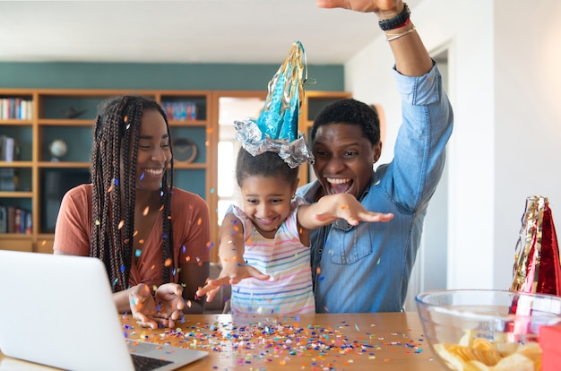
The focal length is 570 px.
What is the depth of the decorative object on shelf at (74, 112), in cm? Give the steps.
Edge pixels: (64, 115), (86, 110)
True size ~ 29.8 cm
Size in pixels = sqrt((86 - 64)**2 + (115 - 110)**2) = 23 px
Depth = focal length * true size / size in pixels = 570 * 29.8 / 23 = 738.5 cm
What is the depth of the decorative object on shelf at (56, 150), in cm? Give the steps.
Edge pixels: (58, 138), (58, 161)
True size ~ 29.3 cm
Size in pixels = 161 - 138 = 23 px
Depth = focal length * true size / size in pixels = 570 * 29.3 / 23 = 726.1 cm
